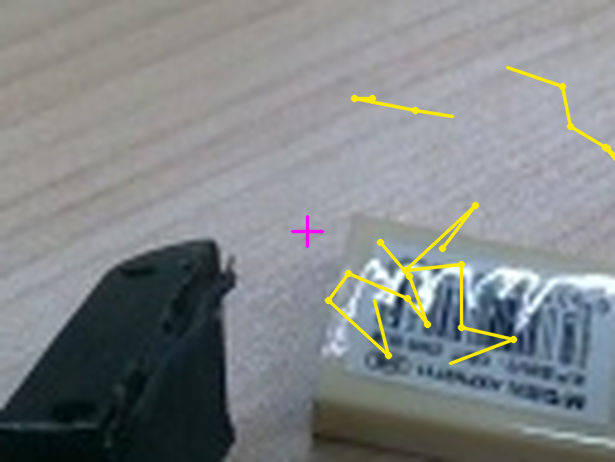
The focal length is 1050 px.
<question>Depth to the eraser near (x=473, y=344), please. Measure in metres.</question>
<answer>0.11 metres from the camera.</answer>
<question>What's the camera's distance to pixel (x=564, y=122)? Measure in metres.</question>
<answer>Depth: 0.14 metres.</answer>
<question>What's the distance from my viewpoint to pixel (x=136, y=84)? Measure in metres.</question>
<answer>0.14 metres.</answer>
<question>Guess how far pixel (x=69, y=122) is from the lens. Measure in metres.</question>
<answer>About 0.14 metres from the camera.</answer>
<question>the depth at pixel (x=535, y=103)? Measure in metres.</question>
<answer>Somewhere near 0.14 metres.</answer>
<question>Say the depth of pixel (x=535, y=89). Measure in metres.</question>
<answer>It's 0.14 metres away.</answer>
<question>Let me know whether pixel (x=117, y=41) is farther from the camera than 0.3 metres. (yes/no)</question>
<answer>No.</answer>
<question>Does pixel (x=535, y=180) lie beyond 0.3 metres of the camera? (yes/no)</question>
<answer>No.</answer>
